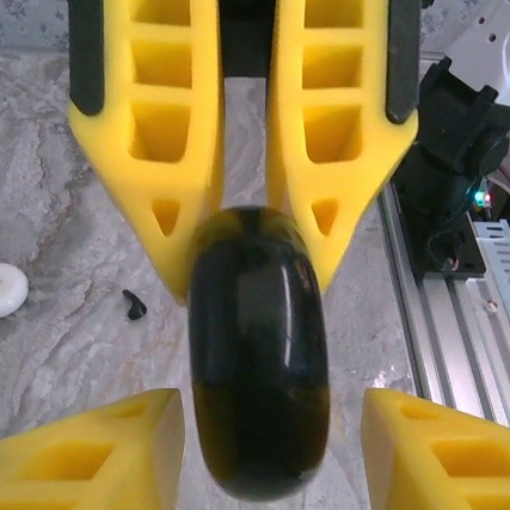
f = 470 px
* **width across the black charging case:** 1.9 centimetres
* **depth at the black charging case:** 6.1 centimetres
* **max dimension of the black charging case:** 4.3 centimetres
